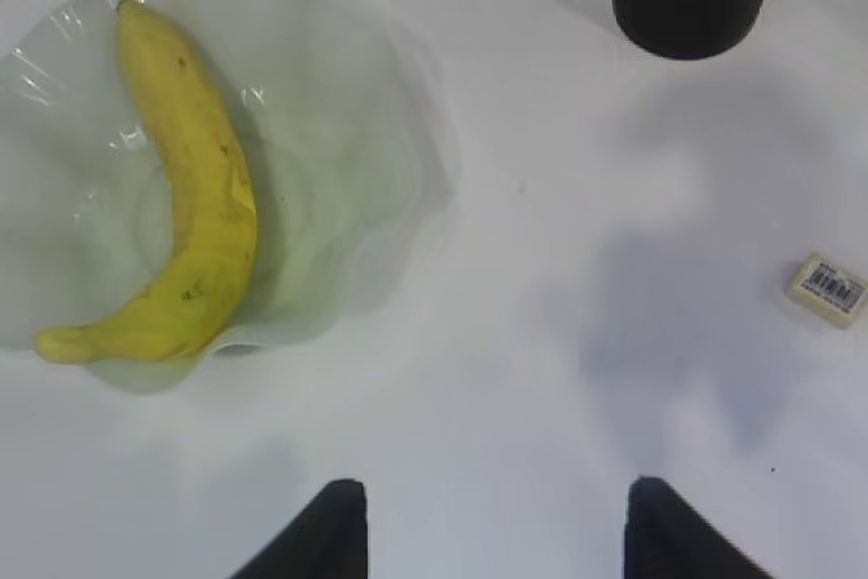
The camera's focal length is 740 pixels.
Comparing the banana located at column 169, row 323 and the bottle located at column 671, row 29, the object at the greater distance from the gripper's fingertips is the bottle.
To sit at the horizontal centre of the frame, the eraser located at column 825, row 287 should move left.
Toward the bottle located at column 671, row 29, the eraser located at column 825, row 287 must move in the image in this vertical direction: up.
